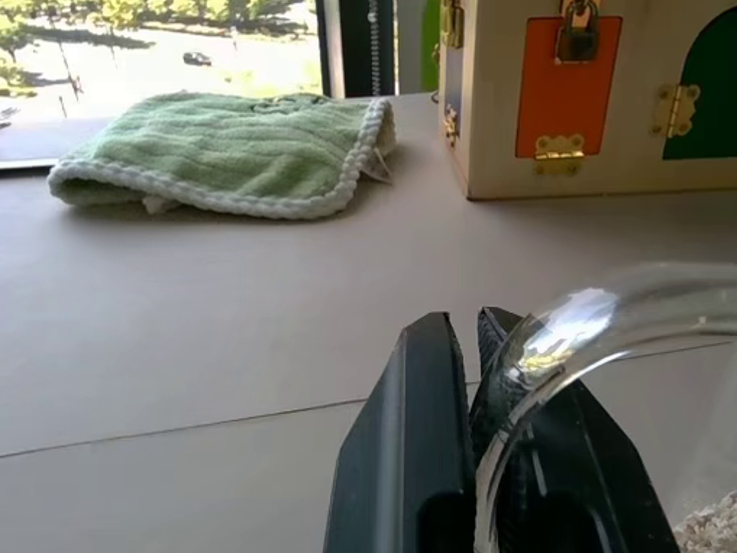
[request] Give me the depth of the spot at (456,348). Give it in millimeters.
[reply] 78 millimeters
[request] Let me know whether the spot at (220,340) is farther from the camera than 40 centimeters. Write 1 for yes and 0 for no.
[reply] 0
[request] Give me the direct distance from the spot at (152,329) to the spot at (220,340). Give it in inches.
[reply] 1.3 inches
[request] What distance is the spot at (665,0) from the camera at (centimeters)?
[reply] 27.2 centimeters
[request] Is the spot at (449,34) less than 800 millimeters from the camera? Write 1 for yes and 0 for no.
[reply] 1
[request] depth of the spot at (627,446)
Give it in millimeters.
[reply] 65 millimeters
